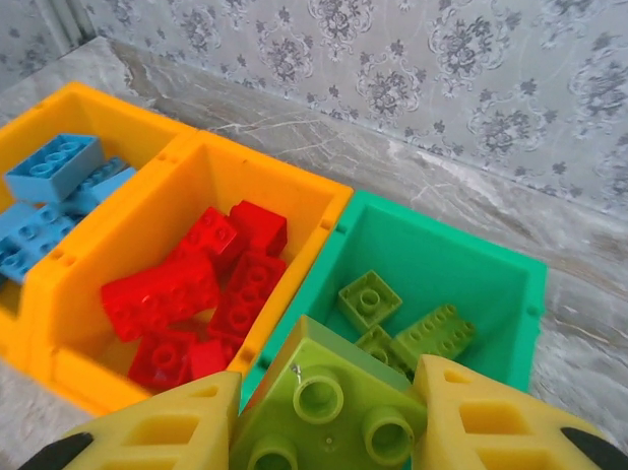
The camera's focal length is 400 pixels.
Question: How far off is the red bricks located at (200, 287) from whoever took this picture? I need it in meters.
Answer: 0.240 meters, roughly.

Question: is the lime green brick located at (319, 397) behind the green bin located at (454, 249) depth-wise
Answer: No

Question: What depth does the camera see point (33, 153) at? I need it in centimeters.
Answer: 29.3 centimeters, roughly.

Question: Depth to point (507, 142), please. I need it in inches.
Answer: 14.5 inches from the camera.

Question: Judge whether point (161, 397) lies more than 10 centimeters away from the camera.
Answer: No

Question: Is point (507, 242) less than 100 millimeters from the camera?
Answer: No

